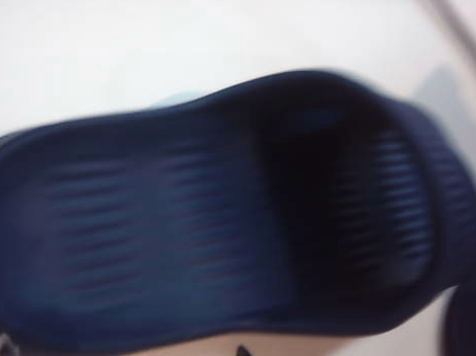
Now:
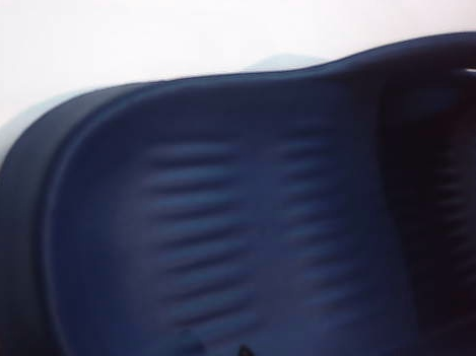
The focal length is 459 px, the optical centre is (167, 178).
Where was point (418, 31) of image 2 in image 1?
[313, 62]
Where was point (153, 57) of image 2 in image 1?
[61, 103]
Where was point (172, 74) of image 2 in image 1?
[76, 115]
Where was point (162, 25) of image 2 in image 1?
[68, 80]
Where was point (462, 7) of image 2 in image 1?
[362, 36]
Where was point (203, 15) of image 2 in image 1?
[103, 69]
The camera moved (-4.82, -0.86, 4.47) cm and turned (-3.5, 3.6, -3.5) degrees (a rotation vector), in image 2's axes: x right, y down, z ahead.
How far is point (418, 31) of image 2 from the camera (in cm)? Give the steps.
In image 1: (313, 62)
Lens distortion: small
Without the rotation = (313, 62) rotated by (3.5, -3.6, 3.5) degrees = (292, 42)
Shift in x = 292 - 418 = -126 px
Pixels from centre = 292 - 167 = 125 px
Depth = (focal length * move right - pixels from centre * move ahead) / shift = (459 * (-4.82) - 125 * 4.47) / (-126) = (-2212.38 - 558.75) / (-126) = -2771.13 / (-126) = 22.0 cm
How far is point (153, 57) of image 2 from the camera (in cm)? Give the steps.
In image 1: (61, 103)
Lens distortion: small
Without the rotation = (61, 103) rotated by (3.5, -3.6, 3.5) degrees = (34, 65)
Shift in x = 34 - 153 = -119 px
Pixels from centre = 34 - 167 = -133 px
Depth = (focal length * move right - pixels from centre * move ahead) / shift = (459 * (-4.82) - (-133) * 4.47) / (-119) = (-2212.38 - (-594.51)) / (-119) = -1617.87 / (-119) = 13.6 cm
